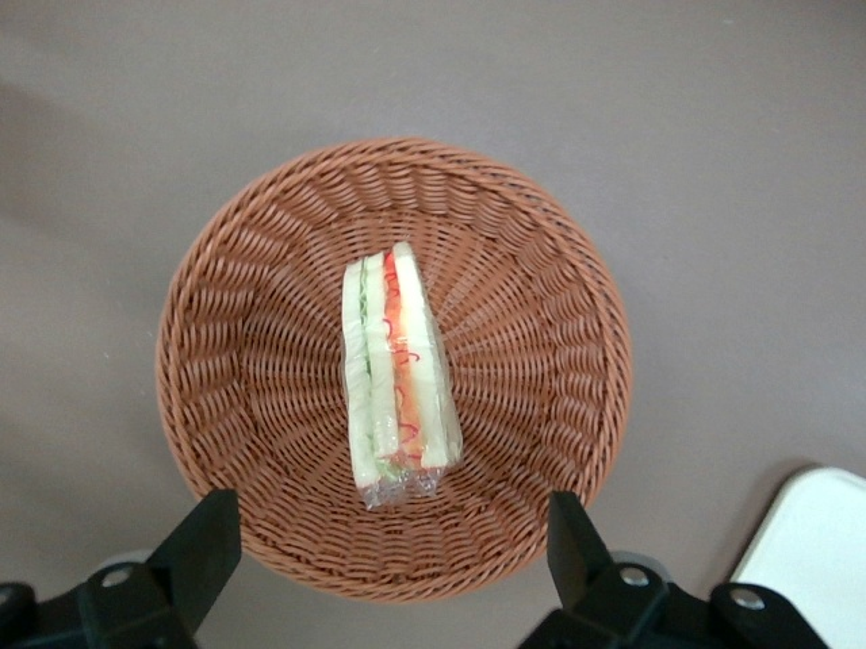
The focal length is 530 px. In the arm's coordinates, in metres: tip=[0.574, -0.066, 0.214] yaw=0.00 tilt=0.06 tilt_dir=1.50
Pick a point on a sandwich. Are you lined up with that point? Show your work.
Sandwich: at (395, 377)
Spot straight below the gripper: (410, 415)
Offset right in the image ≈ -0.008 m
Offset up in the image ≈ 0.017 m
Image right, in the arm's axes = (cos(yaw), sin(yaw)) = (cos(0.00), sin(0.00)) = (1.000, 0.000)
Image up, in the arm's axes = (-sin(yaw), cos(yaw)) = (0.000, 1.000)
Move = offset right × image right + offset up × image up = -0.008 × (1.000, 0.000) + 0.017 × (0.000, 1.000) = (-0.008, 0.017) m
Target = tip + move = (0.574, -0.066) + (-0.008, 0.017) = (0.566, -0.049) m
Length of the move = √((-0.008)² + 0.017²) = 0.019 m
Lined up (within 0.02 m)? 0.019 < 0.02, so yes
